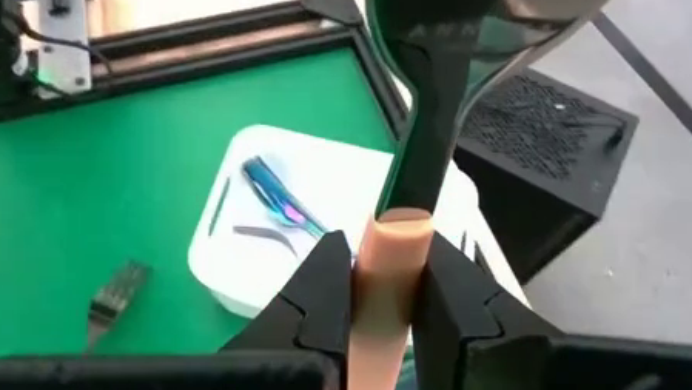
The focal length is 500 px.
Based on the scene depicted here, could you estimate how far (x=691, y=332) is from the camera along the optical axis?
1.31m

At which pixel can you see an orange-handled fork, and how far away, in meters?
(384, 287), 0.090 meters

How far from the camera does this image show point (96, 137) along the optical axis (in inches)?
18.88

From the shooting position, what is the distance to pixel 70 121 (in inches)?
19.17

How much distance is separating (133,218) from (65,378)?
44.4cm

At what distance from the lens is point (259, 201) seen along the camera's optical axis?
42.6 centimetres

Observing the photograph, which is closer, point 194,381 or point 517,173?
point 194,381

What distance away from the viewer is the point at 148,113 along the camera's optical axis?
499 millimetres

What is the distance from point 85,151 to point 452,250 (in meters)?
0.47

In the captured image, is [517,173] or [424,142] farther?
[517,173]

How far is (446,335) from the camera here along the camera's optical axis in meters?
0.07

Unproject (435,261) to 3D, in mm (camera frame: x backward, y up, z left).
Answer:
(-89, -12, -15)

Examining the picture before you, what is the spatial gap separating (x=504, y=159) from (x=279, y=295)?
32.38 inches

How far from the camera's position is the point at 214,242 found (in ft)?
1.24

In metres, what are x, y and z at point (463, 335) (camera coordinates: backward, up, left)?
(-0.066, -0.018, -0.015)

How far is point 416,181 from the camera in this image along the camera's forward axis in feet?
0.29

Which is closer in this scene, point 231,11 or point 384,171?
point 384,171

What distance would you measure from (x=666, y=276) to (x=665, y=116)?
0.59m
